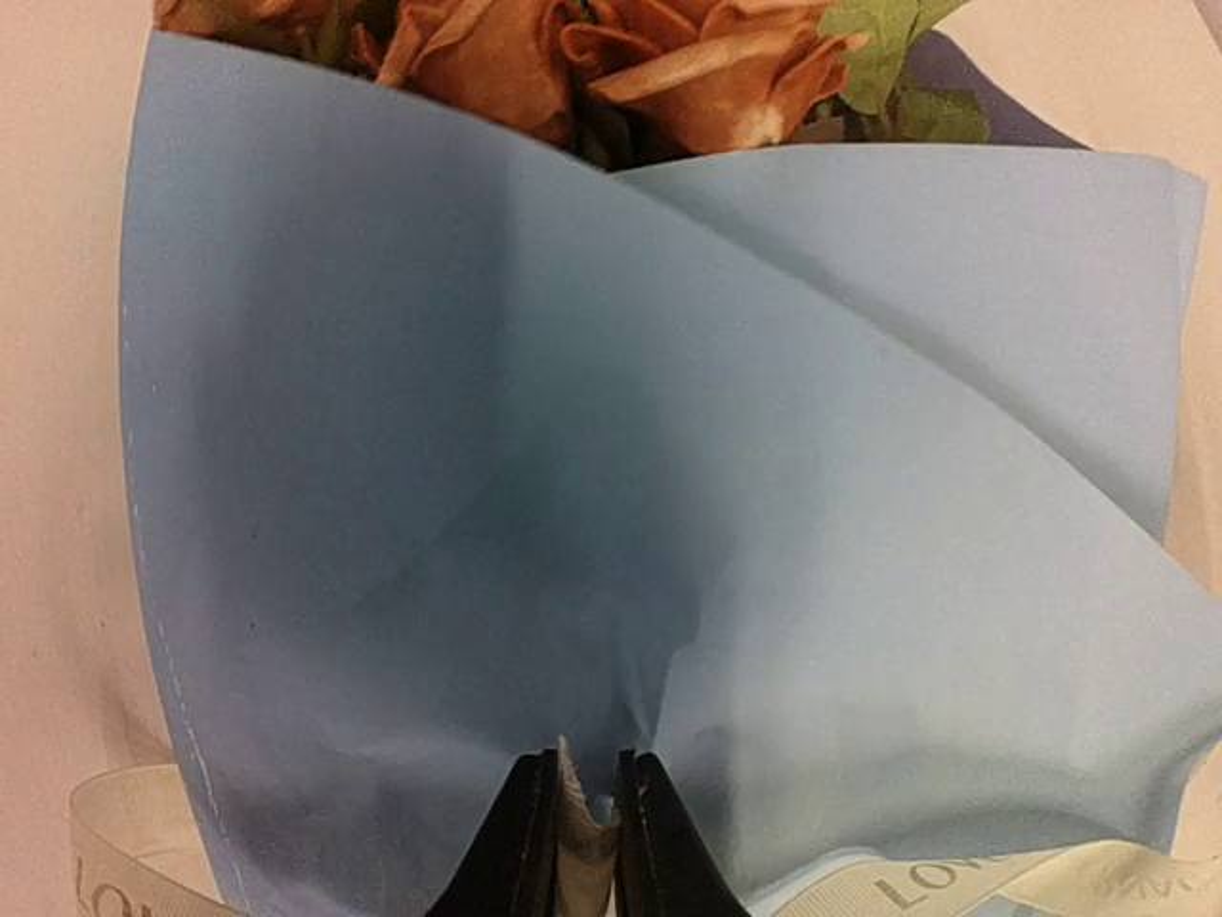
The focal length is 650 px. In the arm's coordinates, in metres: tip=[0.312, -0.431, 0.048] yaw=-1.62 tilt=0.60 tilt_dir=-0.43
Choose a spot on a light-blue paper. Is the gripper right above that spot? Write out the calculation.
Light-blue paper: at (753, 467)
Where the gripper would land: (596, 775)
Error right in the image ≈ 0.028 m
Error up in the image ≈ 0.049 m
Image right, in the arm's axes = (cos(yaw), sin(yaw)) = (cos(-1.62), sin(-1.62)) = (-0.049, -0.999)
Image up, in the arm's axes = (-sin(yaw), cos(yaw)) = (0.999, -0.049)
Move = error right · image right + error up · image up = 0.028 · (-0.049, -0.999) + 0.049 · (0.999, -0.049) = (0.048, -0.030) m
Target = tip + move = (0.312, -0.431) + (0.048, -0.030) = (0.360, -0.461) m
Length of the move = √(0.048² + (-0.030)²) = 0.057 m
Lined up (within 0.02 m)? 0.057 ≥ 0.02, so no
